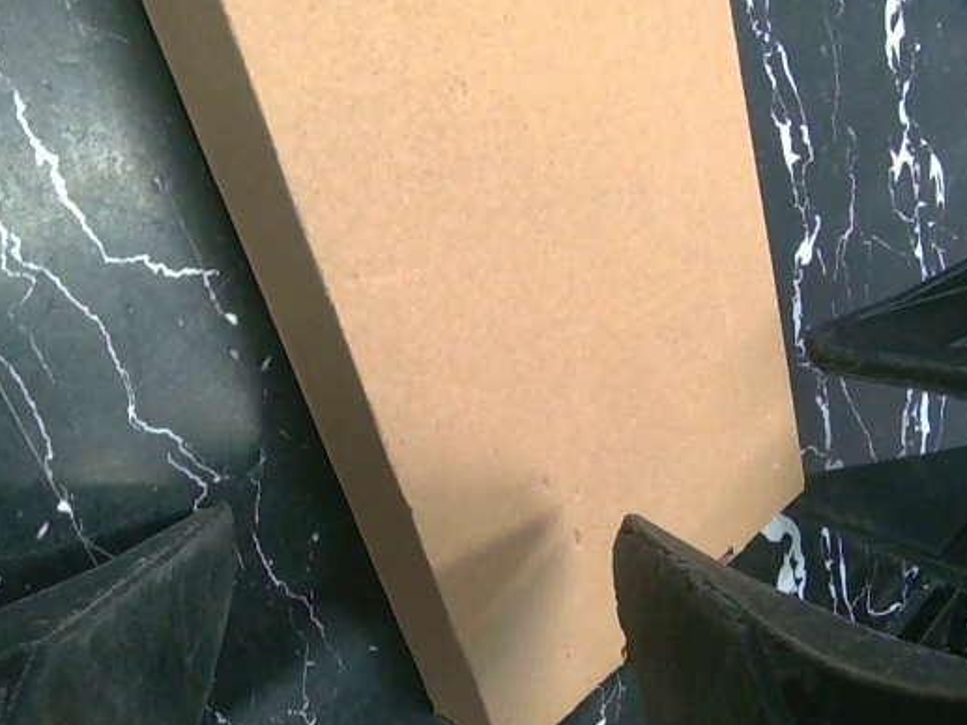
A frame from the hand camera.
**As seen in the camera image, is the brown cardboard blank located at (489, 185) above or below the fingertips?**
Above.

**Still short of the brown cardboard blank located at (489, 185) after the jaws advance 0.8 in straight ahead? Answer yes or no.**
Yes.

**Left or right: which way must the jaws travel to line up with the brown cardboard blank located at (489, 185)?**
Right.

